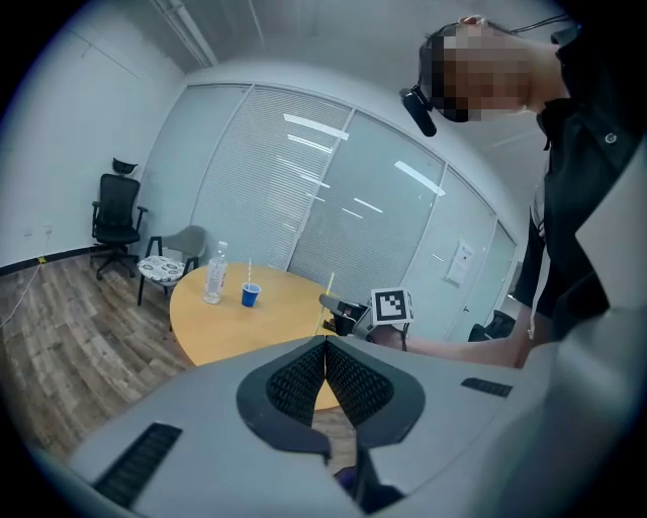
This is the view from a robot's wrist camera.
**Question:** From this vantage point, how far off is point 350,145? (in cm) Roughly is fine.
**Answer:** 118cm.

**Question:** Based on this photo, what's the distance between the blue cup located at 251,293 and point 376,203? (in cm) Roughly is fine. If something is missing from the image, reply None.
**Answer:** 123cm.

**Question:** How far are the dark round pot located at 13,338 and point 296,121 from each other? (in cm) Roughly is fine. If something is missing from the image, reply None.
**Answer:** None

